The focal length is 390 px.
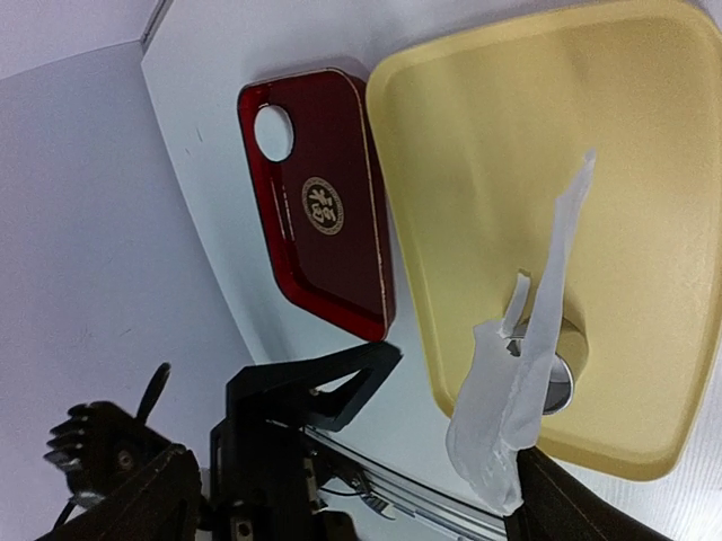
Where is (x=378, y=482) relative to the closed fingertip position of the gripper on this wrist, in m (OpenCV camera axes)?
(0.037, 0.275, 0.446)

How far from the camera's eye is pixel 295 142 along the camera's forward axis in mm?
340

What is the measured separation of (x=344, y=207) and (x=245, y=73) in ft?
0.59

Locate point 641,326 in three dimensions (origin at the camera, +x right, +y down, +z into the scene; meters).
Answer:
(0.171, 0.032, 0.186)

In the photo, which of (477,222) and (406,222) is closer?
(477,222)

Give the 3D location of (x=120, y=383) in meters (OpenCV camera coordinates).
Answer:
(-0.400, 0.192, 0.567)

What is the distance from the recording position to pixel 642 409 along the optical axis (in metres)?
0.20

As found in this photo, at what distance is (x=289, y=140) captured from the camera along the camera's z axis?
33.6 centimetres

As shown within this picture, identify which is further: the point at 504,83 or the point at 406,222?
the point at 406,222

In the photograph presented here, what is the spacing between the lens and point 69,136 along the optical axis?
19.72 inches

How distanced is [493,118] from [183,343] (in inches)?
24.69

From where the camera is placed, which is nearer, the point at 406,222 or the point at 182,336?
the point at 406,222

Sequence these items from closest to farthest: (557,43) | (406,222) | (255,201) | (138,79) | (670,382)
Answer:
(557,43), (670,382), (406,222), (255,201), (138,79)

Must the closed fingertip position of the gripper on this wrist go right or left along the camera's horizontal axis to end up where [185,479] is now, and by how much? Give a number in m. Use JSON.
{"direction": "left", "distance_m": 0.048}

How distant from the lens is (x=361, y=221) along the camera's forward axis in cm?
32.4

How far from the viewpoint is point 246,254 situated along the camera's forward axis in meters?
0.53

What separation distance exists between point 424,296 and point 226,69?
31.6 centimetres

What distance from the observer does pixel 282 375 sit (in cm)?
17.8

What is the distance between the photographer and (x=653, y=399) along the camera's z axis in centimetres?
19.2

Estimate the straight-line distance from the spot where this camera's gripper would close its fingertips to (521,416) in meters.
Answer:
0.04

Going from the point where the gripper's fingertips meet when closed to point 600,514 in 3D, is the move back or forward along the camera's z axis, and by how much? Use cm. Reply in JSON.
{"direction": "back", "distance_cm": 4.0}

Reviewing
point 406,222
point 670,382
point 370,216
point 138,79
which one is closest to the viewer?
point 670,382

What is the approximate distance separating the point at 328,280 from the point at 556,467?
0.34 m

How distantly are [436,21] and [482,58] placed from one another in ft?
0.13

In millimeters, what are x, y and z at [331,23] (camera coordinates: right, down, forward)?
(-17, -187, 251)

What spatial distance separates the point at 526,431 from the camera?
8.6cm

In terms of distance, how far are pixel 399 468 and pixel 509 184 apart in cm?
42.2
